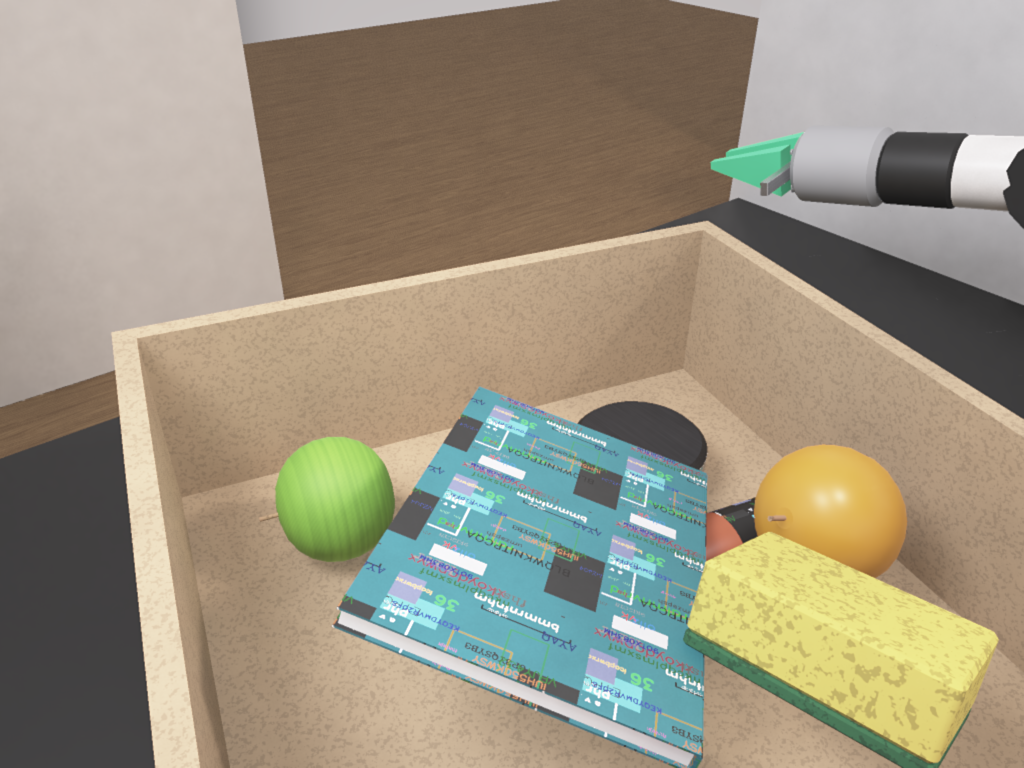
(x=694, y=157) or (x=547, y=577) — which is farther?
(x=694, y=157)

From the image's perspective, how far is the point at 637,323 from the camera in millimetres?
611

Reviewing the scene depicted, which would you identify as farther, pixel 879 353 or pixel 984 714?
pixel 879 353

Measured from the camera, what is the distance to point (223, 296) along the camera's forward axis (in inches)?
74.14

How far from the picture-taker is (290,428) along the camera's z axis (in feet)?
1.752

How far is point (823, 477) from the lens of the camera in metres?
0.390

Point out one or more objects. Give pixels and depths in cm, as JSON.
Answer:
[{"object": "book", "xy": [549, 576], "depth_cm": 35.4}]

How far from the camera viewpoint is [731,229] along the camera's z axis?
0.887 metres

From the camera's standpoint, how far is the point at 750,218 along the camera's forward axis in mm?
912

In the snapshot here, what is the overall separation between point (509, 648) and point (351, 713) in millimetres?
133

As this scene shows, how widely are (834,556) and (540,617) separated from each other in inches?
5.79

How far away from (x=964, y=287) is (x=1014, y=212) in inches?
10.66

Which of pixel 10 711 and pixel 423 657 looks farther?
pixel 10 711

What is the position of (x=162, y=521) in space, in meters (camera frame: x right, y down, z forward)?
(-0.143, 0.056, 0.342)

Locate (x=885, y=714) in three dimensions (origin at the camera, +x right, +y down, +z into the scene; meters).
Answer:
(0.130, 0.115, 0.292)

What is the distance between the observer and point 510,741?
1.280ft

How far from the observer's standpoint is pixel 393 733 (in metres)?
0.393

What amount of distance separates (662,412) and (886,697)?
0.274 meters
